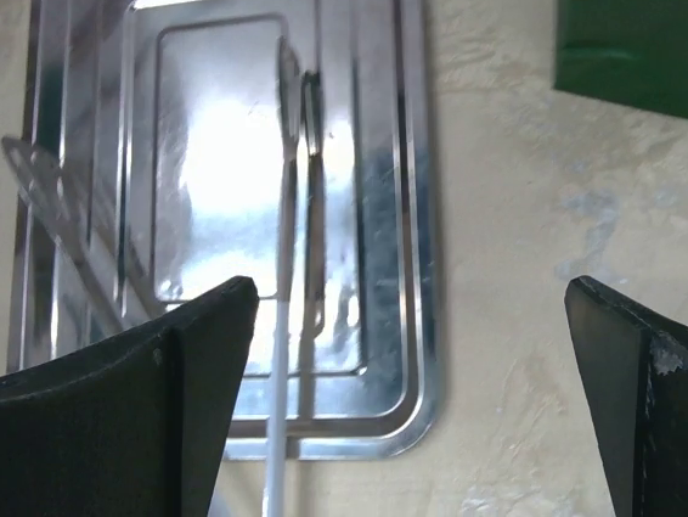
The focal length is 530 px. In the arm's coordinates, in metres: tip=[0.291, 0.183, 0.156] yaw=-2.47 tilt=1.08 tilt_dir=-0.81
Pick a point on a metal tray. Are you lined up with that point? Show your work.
Metal tray: pixel (164, 12)
Where the gripper would land if it went straight down: (457, 307)
Offset right in the image ≈ -0.186 m
Offset up in the image ≈ 0.189 m
Image right, in the arm's axes = (cos(yaw), sin(yaw)) = (cos(-2.47), sin(-2.47)) = (-0.783, -0.622)
Image up, in the arm's axes = (-sin(yaw), cos(yaw)) = (0.622, -0.783)
Move = offset right × image right + offset up × image up = -0.186 × (-0.783, -0.622) + 0.189 × (0.622, -0.783) = (0.263, -0.032) m
Target = tip + move = (0.291, 0.183) + (0.263, -0.032) = (0.554, 0.151) m
Distance to move = √(0.263² + (-0.032)²) = 0.265 m
Lined up (within 0.02 m)? 0.265 ≥ 0.02, so no
